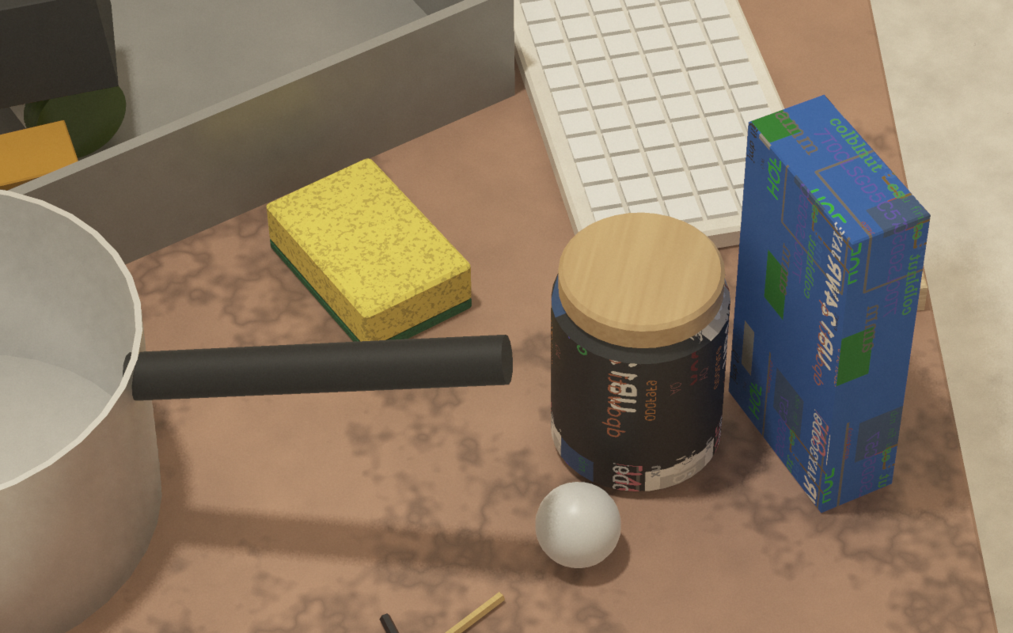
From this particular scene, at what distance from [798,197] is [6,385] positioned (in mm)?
414

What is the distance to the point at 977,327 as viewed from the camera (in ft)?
7.777

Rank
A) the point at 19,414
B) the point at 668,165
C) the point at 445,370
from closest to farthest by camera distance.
the point at 445,370 → the point at 19,414 → the point at 668,165

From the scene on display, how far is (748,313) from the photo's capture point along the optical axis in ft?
4.213

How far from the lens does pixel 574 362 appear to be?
1.245 metres

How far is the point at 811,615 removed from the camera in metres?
1.246

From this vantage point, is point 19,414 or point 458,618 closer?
point 458,618

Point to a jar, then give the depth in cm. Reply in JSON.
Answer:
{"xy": [639, 351], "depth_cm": 122.5}

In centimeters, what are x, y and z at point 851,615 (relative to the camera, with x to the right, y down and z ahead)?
(15.8, 13.7, 124.5)

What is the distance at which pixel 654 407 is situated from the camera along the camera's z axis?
4.092 feet

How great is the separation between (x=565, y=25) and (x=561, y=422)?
1.000 feet

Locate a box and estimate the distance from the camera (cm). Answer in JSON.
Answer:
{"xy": [825, 300], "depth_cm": 120.0}

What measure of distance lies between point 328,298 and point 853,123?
1.023 feet

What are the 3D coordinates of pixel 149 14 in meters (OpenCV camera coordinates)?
(-0.202, -0.171, 1.538)

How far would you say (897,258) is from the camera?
1178 millimetres

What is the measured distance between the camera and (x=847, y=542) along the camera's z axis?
1275 mm

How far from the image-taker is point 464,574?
126.4 centimetres

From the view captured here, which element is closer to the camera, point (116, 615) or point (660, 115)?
point (116, 615)

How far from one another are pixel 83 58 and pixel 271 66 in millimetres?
142
